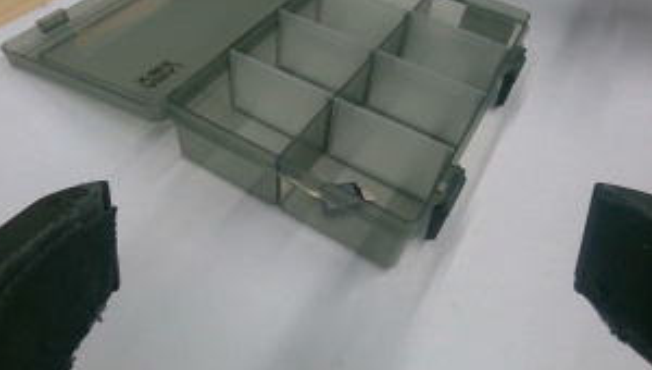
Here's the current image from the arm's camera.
Operator: I'm trying to tell which is farther from the camera, the spot at column 470, row 109 or the spot at column 33, row 33. Answer in a sentence.
Robot: Comparing the spot at column 470, row 109 with the spot at column 33, row 33, the object at greater depth is the spot at column 33, row 33.
Operator: Of the two, the spot at column 346, row 166 and the spot at column 255, row 149, which is closest to the camera? Answer in a sentence.
Robot: Of the spot at column 346, row 166 and the spot at column 255, row 149, the shallower in depth is the spot at column 255, row 149.
Operator: How far is the spot at column 166, row 129 from me, looking through this camera? Answer in a sentence.
Robot: From the lens, the spot at column 166, row 129 is about 26.3 cm away.
Operator: is the camera less than 10 cm away from the spot at column 203, row 203
Robot: No.
